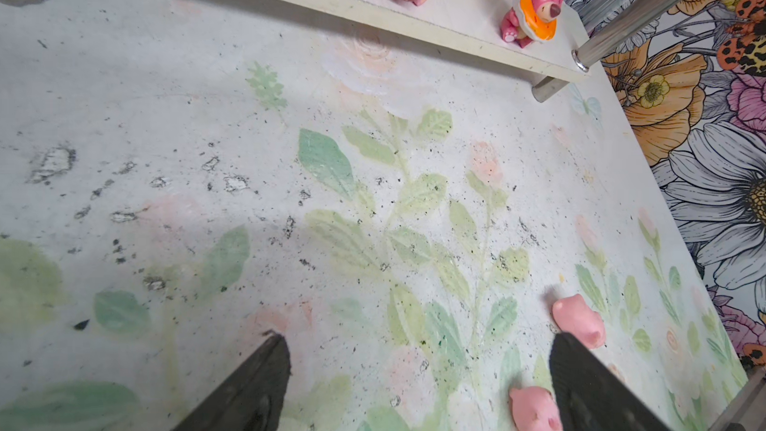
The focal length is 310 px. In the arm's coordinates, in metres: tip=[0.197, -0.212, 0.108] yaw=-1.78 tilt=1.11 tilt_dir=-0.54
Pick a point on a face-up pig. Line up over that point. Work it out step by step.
Face-up pig: pixel (578, 320)
Spot straight below the gripper: (314, 367)
Error right in the picture ≈ 0.206 m
Error up in the picture ≈ 0.033 m
Picture right, in the arm's axes = (cos(yaw), sin(yaw)) = (cos(-1.78), sin(-1.78)) = (-0.208, -0.978)
Picture up, in the arm's axes = (-sin(yaw), cos(yaw)) = (0.978, -0.208)
Move = error right × picture right + error up × picture up = 0.206 × (-0.208, -0.978) + 0.033 × (0.978, -0.208) = (-0.011, -0.208) m
Goal = tip + move = (0.197, -0.212) + (-0.011, -0.208) = (0.186, -0.420) m
Length of the move = √((-0.011)² + (-0.208)²) = 0.208 m
Lined up before the move (within 0.02 m)? 0.208 ≥ 0.02, so no
